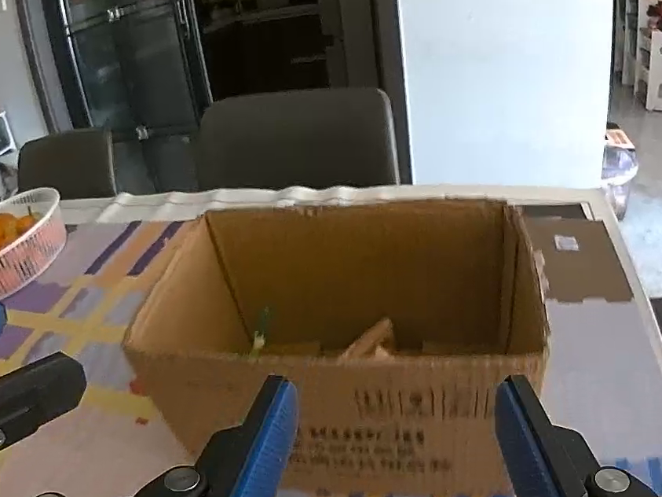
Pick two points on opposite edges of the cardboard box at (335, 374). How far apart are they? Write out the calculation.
Actual span ≈ 19.9 cm
Edges: (334, 491), (337, 207)
Span in the image = sqrt((337 - 334)^2 + (491 - 207)^2) = 284 px
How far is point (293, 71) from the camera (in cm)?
332.5
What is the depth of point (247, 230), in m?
0.355
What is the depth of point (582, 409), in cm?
35.2
